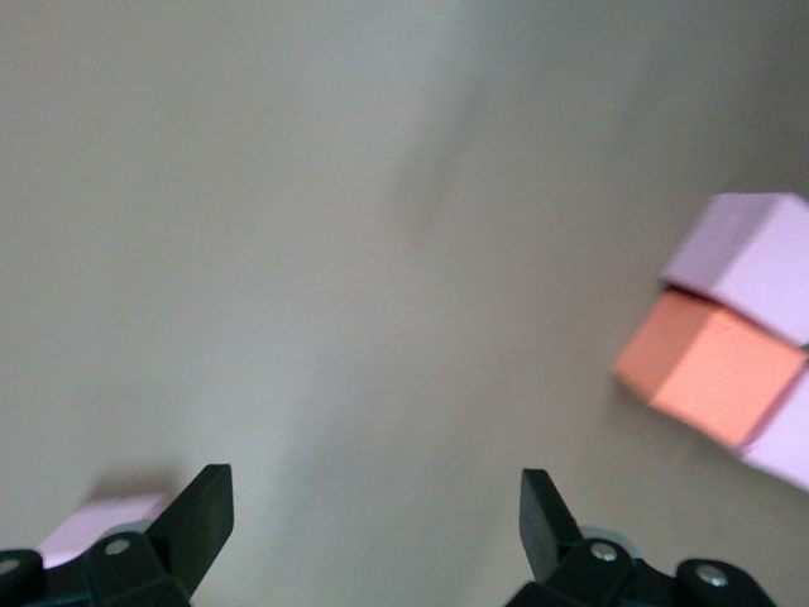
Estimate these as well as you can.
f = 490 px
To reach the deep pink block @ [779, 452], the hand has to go right.
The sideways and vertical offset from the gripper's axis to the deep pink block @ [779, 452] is 22.5 centimeters to the right and 3.1 centimeters down.
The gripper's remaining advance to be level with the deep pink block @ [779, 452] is 11.6 centimeters.
